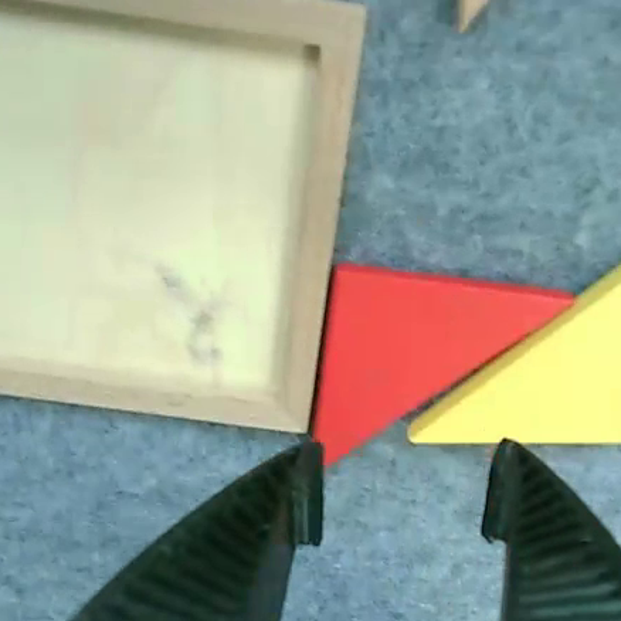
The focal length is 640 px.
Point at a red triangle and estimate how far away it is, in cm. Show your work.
Position in the image: (407, 333)
Opposite edges: (376, 268), (451, 383)
Size in the image = sqrt((451 - 376)^2 + (383 - 268)^2) = 137 px
Real size ≈ 4.2 cm
Distance = focal length * real size / size in the image = 640 * 4.2 / 137 = 19.6 cm
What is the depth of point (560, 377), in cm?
18.8
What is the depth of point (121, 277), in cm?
18.5
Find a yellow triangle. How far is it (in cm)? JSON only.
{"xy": [570, 383], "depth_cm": 18.8}
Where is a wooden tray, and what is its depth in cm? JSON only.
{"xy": [119, 166], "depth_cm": 17.2}
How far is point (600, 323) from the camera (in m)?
0.181
